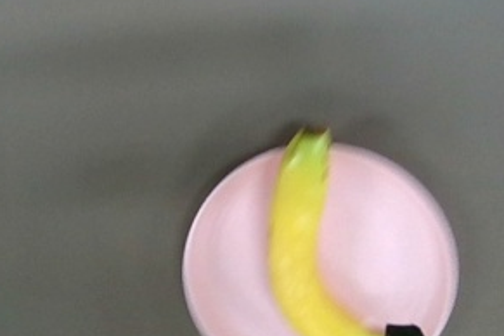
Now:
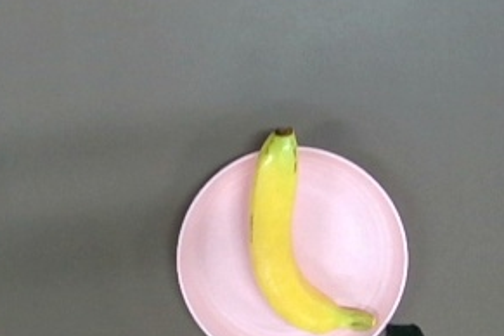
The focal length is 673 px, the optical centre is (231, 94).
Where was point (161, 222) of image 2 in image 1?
[171, 217]
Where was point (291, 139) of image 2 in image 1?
[324, 139]
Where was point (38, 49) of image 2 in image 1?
[36, 12]
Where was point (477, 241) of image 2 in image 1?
out of view
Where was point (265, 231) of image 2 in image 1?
[287, 241]
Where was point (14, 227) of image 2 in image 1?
[9, 211]
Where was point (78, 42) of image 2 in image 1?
[82, 6]
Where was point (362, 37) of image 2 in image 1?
[420, 16]
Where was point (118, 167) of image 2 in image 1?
[124, 152]
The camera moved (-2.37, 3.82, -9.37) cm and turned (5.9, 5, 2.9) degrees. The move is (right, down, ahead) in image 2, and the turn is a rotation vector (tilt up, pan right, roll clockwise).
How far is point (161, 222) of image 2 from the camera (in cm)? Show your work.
In image 1: (171, 217)
Lens distortion: small
Corrected for the turn = (171, 217) rotated by (-5.9, -5, -2.9) degrees = (117, 297)
Parallax in y = 297 − 222 = 75 px
Pixels from centre = 297 − 94 = 203 px
Depth = (focal length × move down − pixels from centre × move ahead) ÷ parallax = (673 × 3.82 − 203 × (-9.37)) ÷ 75 = (2570.86 − (-1902.11)) ÷ 75 = 4472.97 ÷ 75 = 59.6 cm
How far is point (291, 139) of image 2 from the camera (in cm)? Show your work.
In image 1: (324, 139)
Lens distortion: small
Corrected for the turn = (324, 139) rotated by (-5.9, -5, -2.9) degrees = (269, 205)
Parallax in y = 205 − 139 = 66 px
Pixels from centre = 205 − 94 = 111 px
Depth = (focal length × move down − pixels from centre × move ahead) ÷ parallax = (673 × 3.82 − 111 × (-9.37)) ÷ 66 = (2570.86 − (-1040.07)) ÷ 66 = 3610.93 ÷ 66 = 54.7 cm
